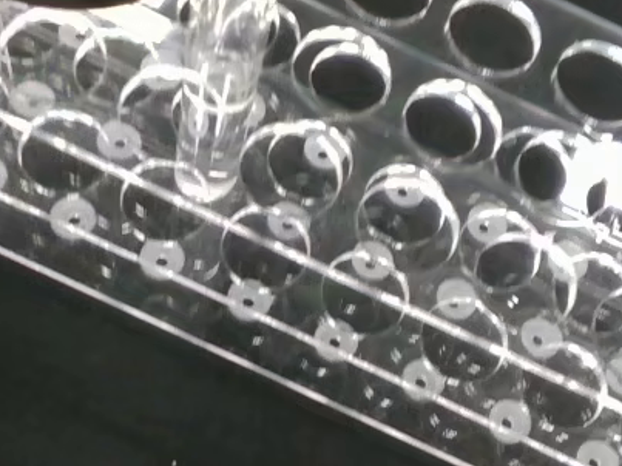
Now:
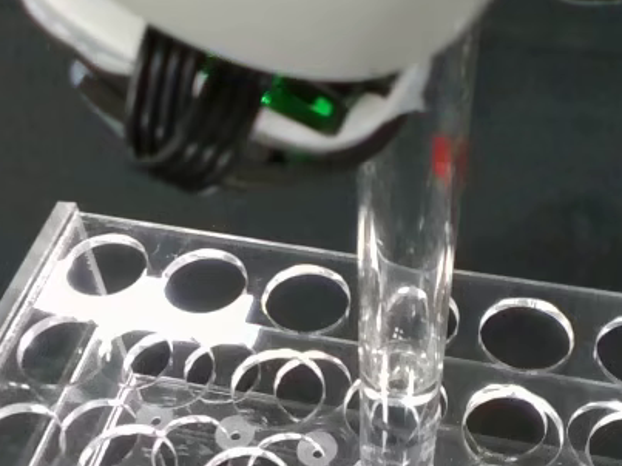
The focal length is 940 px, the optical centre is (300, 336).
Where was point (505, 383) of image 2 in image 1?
[352, 25]
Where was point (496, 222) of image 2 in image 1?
out of view
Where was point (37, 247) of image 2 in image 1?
out of view
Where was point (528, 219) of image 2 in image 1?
out of view
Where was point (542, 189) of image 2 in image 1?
out of view
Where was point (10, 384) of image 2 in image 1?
out of view
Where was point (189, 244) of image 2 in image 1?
out of view
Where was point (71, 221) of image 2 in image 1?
out of view
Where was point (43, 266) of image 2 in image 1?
out of view
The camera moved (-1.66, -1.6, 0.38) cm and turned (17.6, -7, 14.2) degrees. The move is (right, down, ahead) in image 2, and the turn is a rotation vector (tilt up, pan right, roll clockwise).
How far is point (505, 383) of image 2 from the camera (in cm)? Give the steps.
Same point in image 1: (352, 25)
Lens distortion: small
With the camera's turn undone = (352, 25) rotated by (-17.6, 7, -14.2) degrees = (422, 303)
Parallax in x = 422 - 505 = -83 px
Pixels from centre = 422 - 300 = 122 px
Depth = (focal length * move right - pixels from centre * move ahead) / parallax = (940 * (-1.66) - 122 * 0.38) / (-83) = (-1560.4 - 46.36) / (-83) = -1606.76 / (-83) = 19.4 cm
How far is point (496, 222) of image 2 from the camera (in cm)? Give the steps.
Same point in image 1: out of view, so can't triangulate
Estimated depth ~ 31.6 cm
